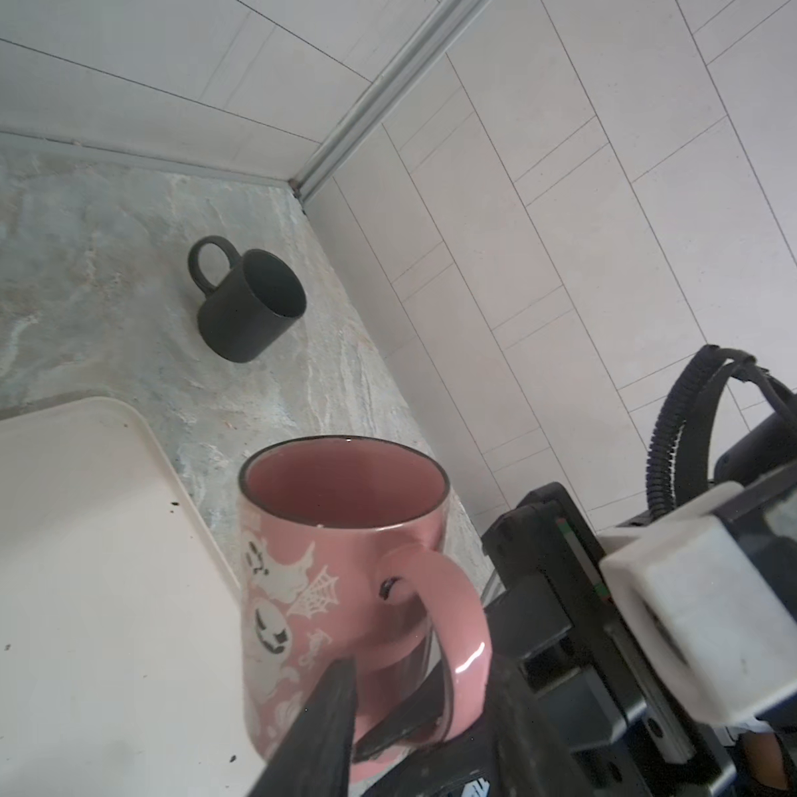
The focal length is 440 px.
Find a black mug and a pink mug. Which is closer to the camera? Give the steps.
Black mug: at (254, 305), depth ≈ 46.0 cm
Pink mug: at (351, 582), depth ≈ 15.1 cm
Comparison: 15.1 < 46.0
Closer: pink mug
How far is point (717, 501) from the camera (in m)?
0.096
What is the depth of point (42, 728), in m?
0.291
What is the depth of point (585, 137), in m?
0.618
